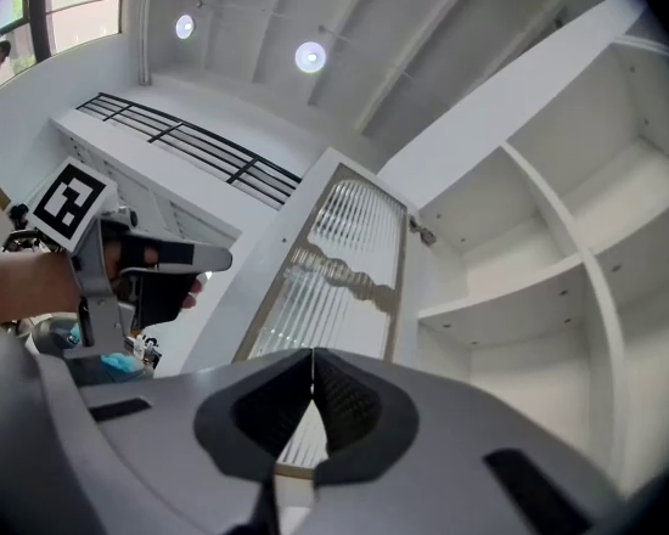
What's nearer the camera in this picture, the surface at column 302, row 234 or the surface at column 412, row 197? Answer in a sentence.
The surface at column 302, row 234 is closer.
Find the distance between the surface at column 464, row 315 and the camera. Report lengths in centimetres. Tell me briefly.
Looks like 26.6 cm.
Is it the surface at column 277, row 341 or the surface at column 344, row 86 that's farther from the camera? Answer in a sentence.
The surface at column 344, row 86 is farther.
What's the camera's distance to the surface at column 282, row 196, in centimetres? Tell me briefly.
Close to 228.9 cm.
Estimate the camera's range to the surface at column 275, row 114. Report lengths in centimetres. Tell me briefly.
Depth: 286.0 cm.
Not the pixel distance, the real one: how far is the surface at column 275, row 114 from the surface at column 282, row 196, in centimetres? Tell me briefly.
Straight line: 221.6 cm.
